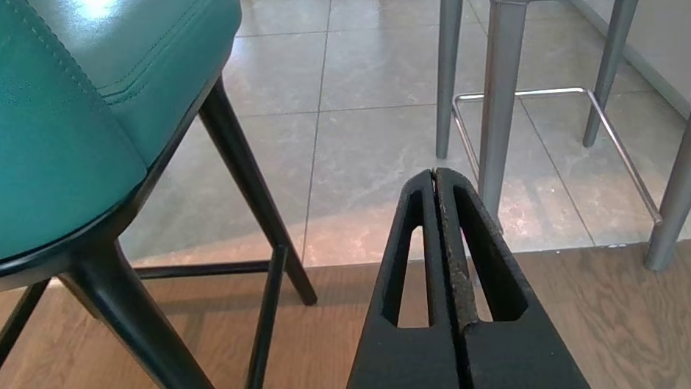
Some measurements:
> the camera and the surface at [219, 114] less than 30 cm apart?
No
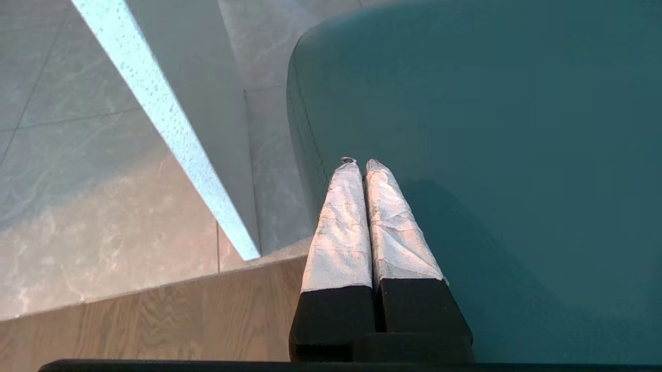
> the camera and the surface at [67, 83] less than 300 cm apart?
Yes
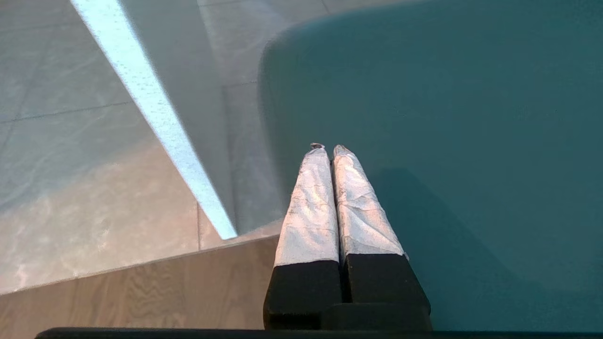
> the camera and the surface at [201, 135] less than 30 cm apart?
No
